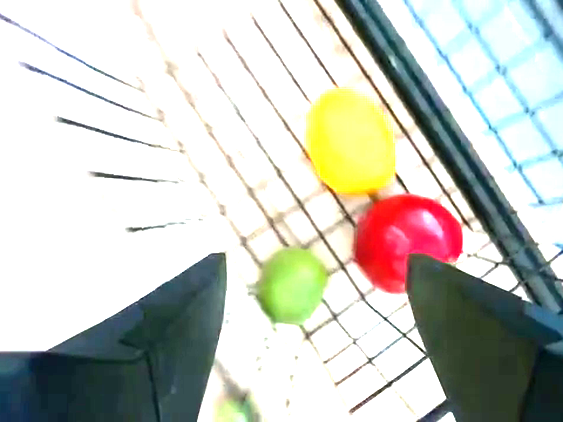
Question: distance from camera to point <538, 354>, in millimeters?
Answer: 60 mm

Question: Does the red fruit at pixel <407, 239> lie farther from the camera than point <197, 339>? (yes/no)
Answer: yes

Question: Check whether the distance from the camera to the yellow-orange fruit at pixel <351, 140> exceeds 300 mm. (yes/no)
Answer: no

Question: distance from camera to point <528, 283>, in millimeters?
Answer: 291 mm

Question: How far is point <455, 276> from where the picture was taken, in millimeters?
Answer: 89 mm

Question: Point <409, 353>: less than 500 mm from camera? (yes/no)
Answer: yes

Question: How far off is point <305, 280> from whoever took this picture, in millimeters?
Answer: 245 mm

